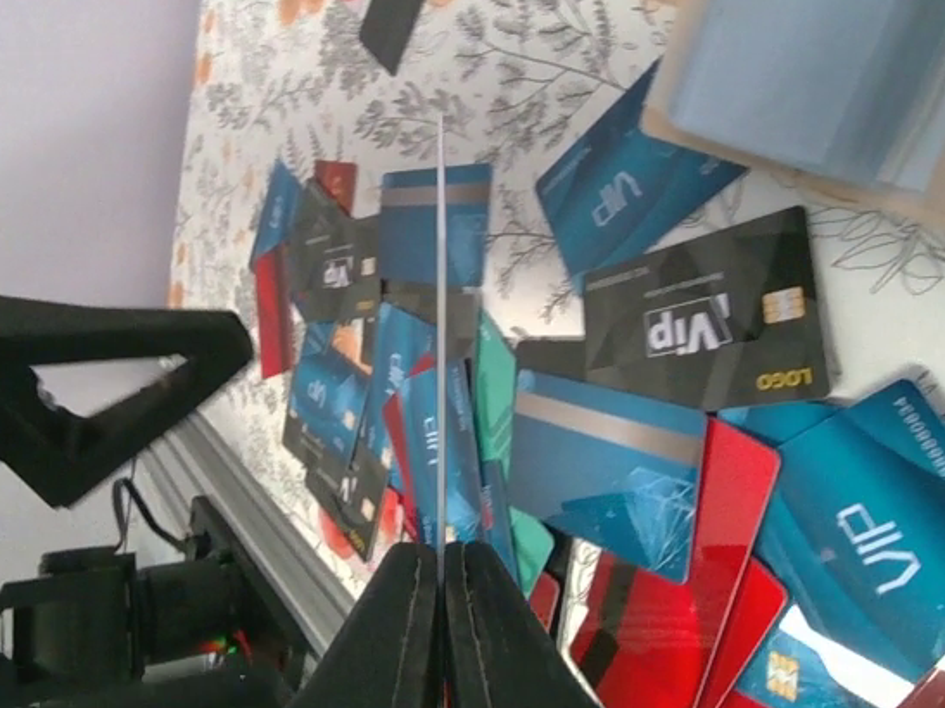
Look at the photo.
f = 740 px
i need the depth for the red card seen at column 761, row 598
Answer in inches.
Looks like 8.1 inches.
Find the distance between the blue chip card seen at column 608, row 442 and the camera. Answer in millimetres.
Depth: 253 millimetres.
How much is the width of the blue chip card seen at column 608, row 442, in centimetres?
It measures about 5.3 centimetres.
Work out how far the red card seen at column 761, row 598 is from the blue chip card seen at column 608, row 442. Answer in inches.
Around 2.6 inches, point to point.
